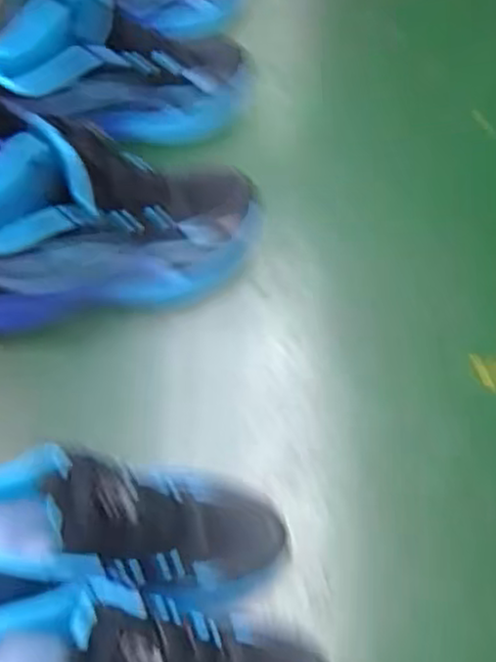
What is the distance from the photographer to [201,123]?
685mm

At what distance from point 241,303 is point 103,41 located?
0.810 ft

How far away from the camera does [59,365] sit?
21.87 inches

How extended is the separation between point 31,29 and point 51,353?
28.0cm

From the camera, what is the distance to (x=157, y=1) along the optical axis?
0.706 m

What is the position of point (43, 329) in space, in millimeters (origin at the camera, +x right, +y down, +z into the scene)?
(-164, -1, 555)

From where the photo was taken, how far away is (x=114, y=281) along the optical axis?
55.5 cm

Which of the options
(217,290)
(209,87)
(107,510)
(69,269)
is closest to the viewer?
(107,510)

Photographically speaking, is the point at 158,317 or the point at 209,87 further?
the point at 209,87

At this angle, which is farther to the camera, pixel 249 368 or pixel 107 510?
pixel 249 368

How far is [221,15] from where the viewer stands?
2.507 ft

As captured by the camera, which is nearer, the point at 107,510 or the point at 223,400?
the point at 107,510

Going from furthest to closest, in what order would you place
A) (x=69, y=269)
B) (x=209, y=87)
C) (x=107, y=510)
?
(x=209, y=87) → (x=69, y=269) → (x=107, y=510)

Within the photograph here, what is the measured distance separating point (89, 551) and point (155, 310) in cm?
23.7

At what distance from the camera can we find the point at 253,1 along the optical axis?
0.814m

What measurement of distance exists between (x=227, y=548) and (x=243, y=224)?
27.1cm

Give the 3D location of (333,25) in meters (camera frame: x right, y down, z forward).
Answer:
(0.100, -0.364, 0.856)

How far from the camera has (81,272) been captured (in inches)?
21.21

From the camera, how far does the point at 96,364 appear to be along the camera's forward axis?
56.0cm

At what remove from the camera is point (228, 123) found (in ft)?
2.274

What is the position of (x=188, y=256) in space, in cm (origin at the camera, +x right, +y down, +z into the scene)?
(-4.9, -6.0, 57.4)

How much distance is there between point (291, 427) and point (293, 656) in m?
0.174

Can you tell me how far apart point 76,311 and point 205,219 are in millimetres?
131
